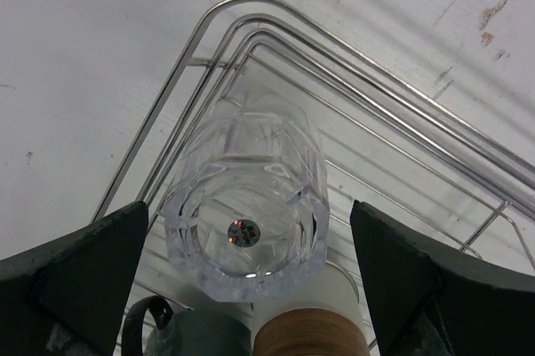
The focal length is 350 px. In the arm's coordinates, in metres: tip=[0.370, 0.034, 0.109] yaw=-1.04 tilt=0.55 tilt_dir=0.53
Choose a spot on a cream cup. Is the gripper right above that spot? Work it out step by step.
Cream cup: pixel (308, 344)
Where the gripper would land: (245, 225)
Gap right in the picture ≈ 0.031 m
Gap up in the picture ≈ -0.067 m
Picture right, in the arm's axes = (cos(yaw), sin(yaw)) = (cos(-1.04), sin(-1.04)) = (0.506, -0.862)
Picture up, in the arm's axes = (-sin(yaw), cos(yaw)) = (0.862, 0.506)
Move = gap right * picture right + gap up * picture up = 0.031 * (0.506, -0.862) + (-0.067) * (0.862, 0.506) = (-0.042, -0.061) m
Goal = tip + move = (0.370, 0.034) + (-0.042, -0.061) = (0.328, -0.027) m
Distance to move = sqrt((-0.042)^2 + (-0.061)^2) = 0.074 m
Lined up (within 0.02 m)? 0.074 >= 0.02, so no
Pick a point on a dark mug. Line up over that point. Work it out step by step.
Dark mug: pixel (189, 347)
Where the gripper would land: (245, 225)
Gap right in the picture ≈ -0.039 m
Gap up in the picture ≈ -0.113 m
Picture right, in the arm's axes = (cos(yaw), sin(yaw)) = (cos(-1.04), sin(-1.04)) = (0.506, -0.862)
Picture up, in the arm's axes = (-sin(yaw), cos(yaw)) = (0.862, 0.506)
Move = gap right * picture right + gap up * picture up = -0.039 * (0.506, -0.862) + (-0.113) * (0.862, 0.506) = (-0.117, -0.024) m
Goal = tip + move = (0.370, 0.034) + (-0.117, -0.024) = (0.253, 0.010) m
Distance to move = sqrt((-0.117)^2 + (-0.024)^2) = 0.119 m
Lined up before the move (within 0.02 m)? 0.119 >= 0.02, so no
